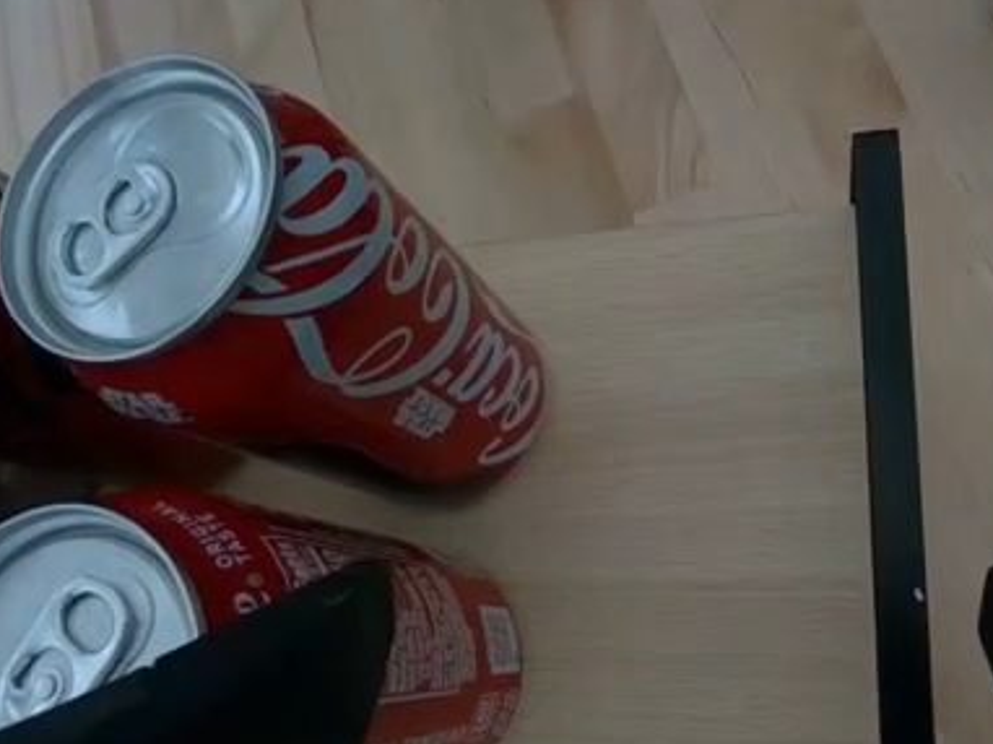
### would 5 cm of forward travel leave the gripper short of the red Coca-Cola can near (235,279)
nope

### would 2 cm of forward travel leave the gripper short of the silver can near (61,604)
nope

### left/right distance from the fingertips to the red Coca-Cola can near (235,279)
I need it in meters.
left by 0.07 m

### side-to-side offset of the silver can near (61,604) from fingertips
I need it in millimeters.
left by 90 mm

